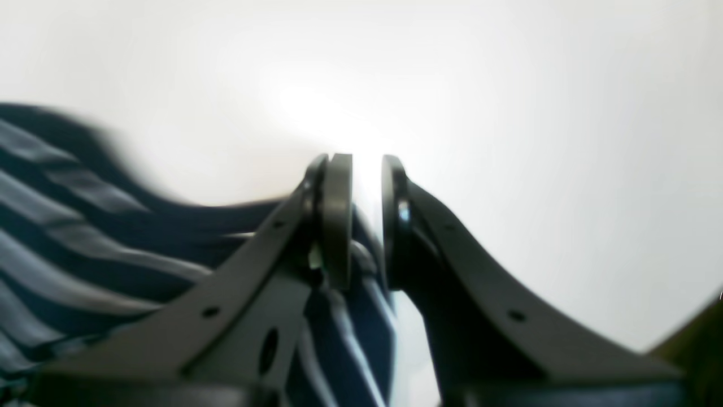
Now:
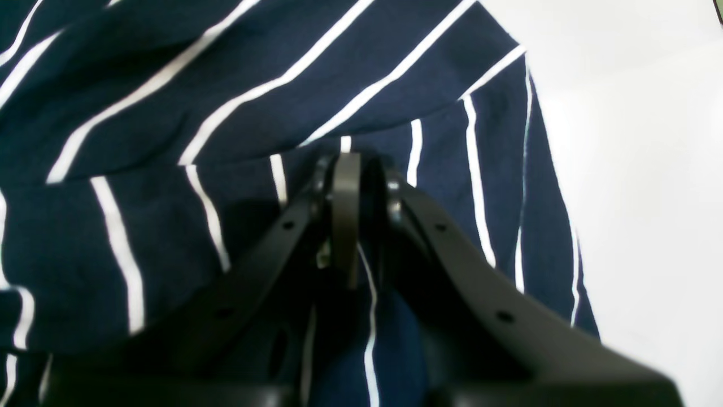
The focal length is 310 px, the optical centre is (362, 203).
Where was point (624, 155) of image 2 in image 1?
out of view
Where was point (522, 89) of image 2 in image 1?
out of view
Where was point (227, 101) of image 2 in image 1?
out of view
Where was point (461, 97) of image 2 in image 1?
out of view
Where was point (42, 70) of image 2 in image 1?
out of view
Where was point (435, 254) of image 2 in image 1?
on the gripper
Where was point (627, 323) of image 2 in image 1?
[470, 93]
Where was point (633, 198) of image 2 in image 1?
out of view
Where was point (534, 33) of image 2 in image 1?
out of view
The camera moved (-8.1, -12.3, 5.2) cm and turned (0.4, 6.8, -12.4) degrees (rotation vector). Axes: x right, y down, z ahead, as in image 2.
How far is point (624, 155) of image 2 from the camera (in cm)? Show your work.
In image 1: out of view, so can't triangulate
Depth by eye ≈ 16.0 cm
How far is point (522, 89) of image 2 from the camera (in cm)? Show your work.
In image 1: out of view, so can't triangulate
Depth by eye ≈ 13.5 cm
